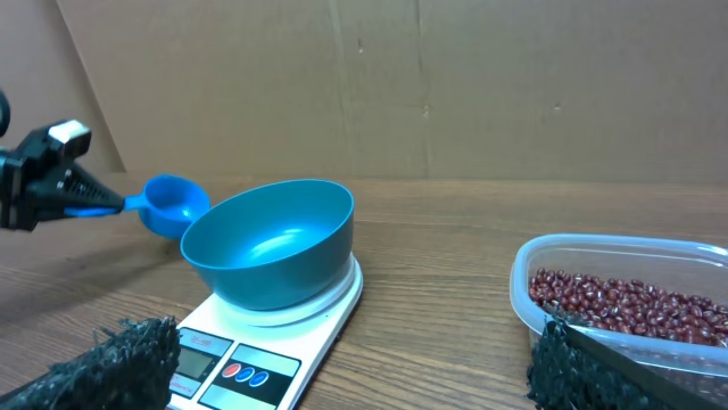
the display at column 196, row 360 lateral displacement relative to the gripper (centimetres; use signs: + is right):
-14
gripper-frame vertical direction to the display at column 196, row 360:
down
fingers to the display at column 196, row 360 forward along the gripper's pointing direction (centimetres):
16
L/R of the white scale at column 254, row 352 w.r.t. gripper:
left
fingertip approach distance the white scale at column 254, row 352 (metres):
0.16
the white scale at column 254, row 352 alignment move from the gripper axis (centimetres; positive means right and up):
-9, -17
